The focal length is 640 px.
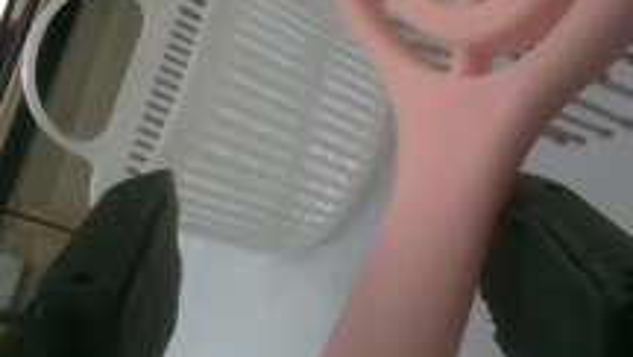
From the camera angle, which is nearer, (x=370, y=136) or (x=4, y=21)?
(x=370, y=136)

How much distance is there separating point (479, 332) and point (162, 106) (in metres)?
0.182

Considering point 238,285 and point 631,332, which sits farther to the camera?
point 238,285

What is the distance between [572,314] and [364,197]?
20.0 centimetres

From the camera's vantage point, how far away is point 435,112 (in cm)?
9.3

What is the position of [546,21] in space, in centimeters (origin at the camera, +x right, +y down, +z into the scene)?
(2.8, -1.9, 8.1)

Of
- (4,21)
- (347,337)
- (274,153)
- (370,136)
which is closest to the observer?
(347,337)

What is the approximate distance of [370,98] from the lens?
10.62 inches

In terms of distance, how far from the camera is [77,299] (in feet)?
0.225

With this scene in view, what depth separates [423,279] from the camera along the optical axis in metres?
0.090

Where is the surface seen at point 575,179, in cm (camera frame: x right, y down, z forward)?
(7.6, 0.0, 19.4)

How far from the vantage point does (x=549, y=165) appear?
0.204 meters

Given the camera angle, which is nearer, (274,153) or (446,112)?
(446,112)

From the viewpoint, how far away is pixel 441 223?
90 millimetres

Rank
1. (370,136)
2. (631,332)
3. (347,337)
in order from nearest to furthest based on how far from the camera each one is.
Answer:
(631,332) → (347,337) → (370,136)

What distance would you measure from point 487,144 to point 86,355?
57 millimetres

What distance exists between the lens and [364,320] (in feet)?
0.297

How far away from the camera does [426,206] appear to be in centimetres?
9.2

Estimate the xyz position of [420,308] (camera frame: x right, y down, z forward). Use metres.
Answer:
(0.014, 0.018, 0.089)

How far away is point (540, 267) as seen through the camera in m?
0.082

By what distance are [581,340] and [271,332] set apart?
0.237 meters

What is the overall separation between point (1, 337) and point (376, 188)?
211mm
